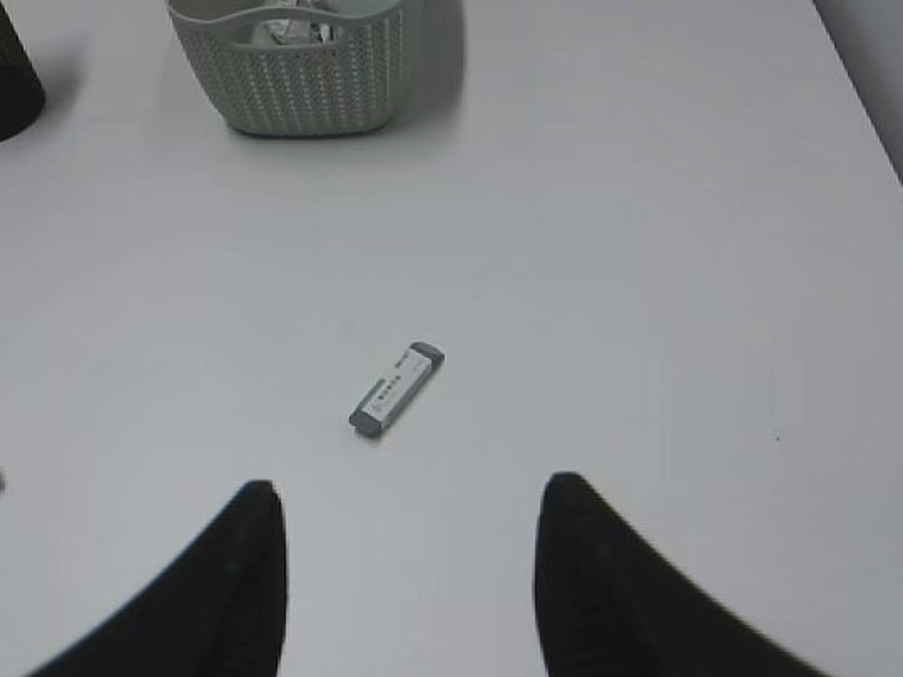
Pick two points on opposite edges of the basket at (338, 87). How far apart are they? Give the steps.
Physical size ≈ 13.2 cm
Edges: (193, 68), (412, 68)
Apparent size = 412 - 193 = 219 px
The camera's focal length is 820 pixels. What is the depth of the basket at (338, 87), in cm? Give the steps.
Distance from the camera = focal length × physical size / apparent size = 820 × 13.2 / 219 = 49.4 cm
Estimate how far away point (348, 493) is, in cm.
38.5
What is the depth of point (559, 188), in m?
0.50
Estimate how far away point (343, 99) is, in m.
0.50
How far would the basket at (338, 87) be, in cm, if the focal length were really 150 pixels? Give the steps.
Distance from the camera = focal length × physical size / apparent size = 150 × 13.2 / 219 = 9.0 cm
